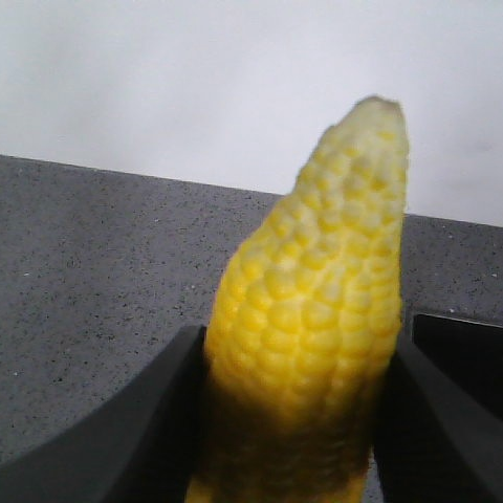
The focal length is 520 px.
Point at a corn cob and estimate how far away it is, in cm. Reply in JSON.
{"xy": [303, 330], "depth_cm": 8.9}
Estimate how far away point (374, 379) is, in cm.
9.8
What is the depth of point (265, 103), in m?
0.443
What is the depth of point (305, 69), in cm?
40.5
